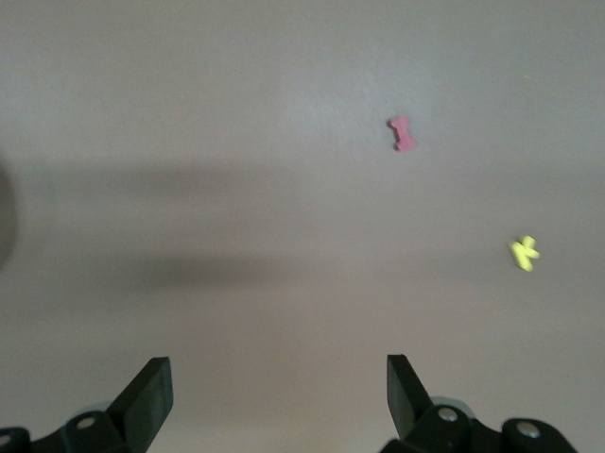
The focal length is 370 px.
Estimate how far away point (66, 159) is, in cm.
32.8
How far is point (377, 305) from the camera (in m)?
0.39
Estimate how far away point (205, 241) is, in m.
0.36
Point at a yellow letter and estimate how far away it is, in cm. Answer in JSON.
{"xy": [524, 252], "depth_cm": 37.6}
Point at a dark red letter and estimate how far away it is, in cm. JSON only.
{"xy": [404, 132], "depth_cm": 34.2}
